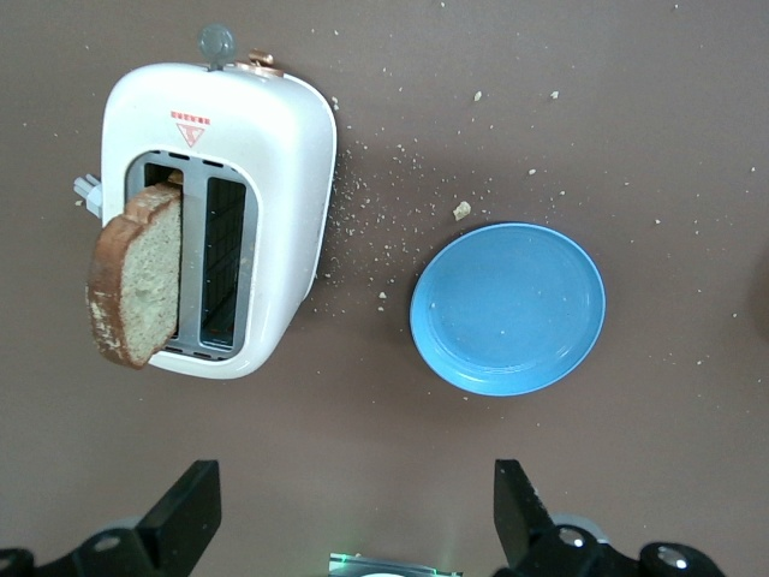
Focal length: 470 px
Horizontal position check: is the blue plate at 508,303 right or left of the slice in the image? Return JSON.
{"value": "right"}

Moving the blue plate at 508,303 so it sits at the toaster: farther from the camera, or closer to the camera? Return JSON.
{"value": "closer"}

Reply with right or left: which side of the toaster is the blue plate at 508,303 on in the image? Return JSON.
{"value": "right"}

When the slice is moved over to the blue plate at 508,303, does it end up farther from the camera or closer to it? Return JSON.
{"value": "farther"}

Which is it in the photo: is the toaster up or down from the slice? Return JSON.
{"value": "up"}

